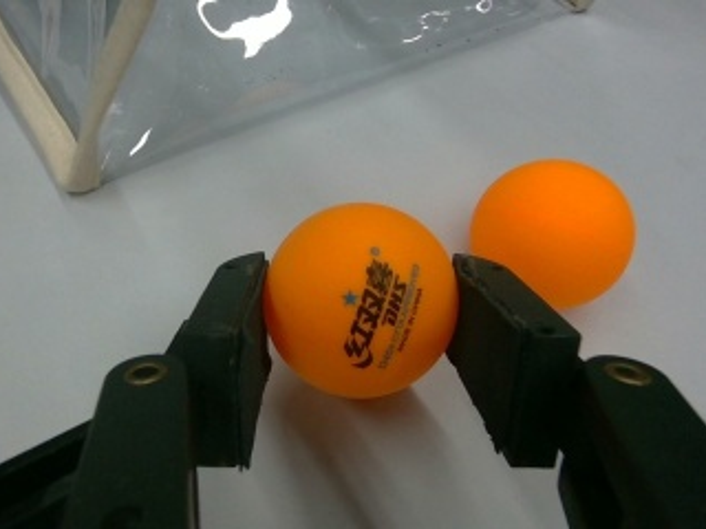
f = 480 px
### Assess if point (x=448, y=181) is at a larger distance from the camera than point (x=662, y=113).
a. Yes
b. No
b.

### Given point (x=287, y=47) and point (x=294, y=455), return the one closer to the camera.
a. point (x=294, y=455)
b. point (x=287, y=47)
a.

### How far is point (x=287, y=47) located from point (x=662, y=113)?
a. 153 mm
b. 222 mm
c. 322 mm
a.

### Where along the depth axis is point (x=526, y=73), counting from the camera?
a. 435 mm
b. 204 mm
b.

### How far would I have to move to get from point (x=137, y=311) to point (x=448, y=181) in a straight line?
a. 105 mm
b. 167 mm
a.

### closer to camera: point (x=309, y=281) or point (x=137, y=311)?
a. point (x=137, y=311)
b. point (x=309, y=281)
b.

